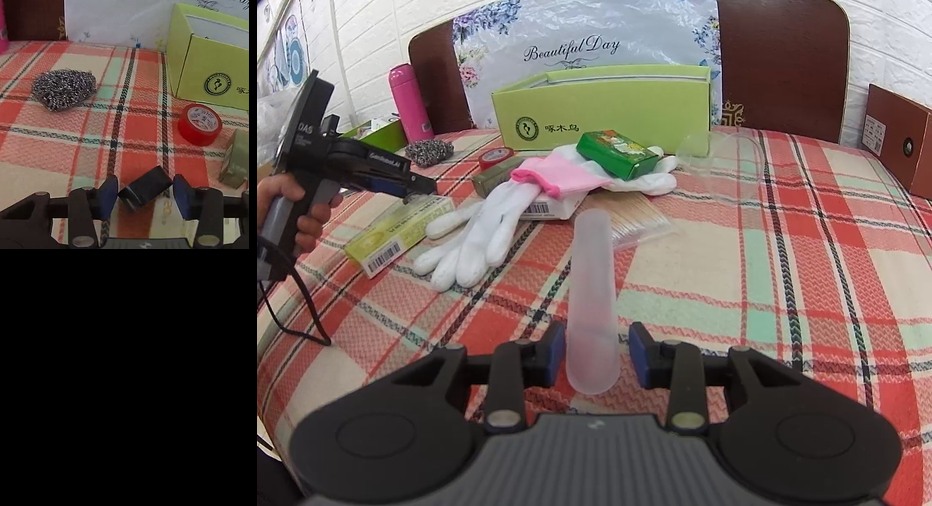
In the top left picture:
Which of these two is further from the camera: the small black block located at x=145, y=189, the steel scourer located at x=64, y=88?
steel scourer

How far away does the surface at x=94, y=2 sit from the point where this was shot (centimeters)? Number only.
31.7

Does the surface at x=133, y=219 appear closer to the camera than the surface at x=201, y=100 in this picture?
Yep.

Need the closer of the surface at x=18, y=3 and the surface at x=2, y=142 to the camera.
surface at x=2, y=142

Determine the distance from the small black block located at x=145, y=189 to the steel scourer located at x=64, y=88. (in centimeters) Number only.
12.5

